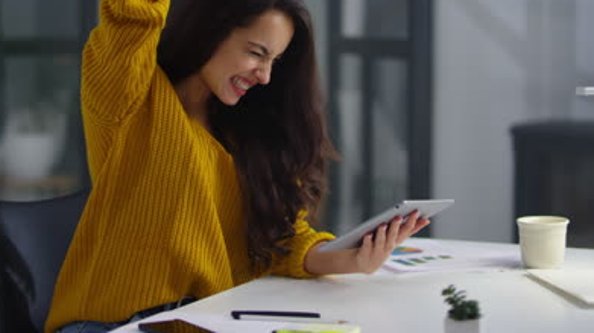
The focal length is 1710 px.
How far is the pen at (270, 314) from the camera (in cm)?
251.8
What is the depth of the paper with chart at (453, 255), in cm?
292.9
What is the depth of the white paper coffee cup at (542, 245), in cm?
283.6
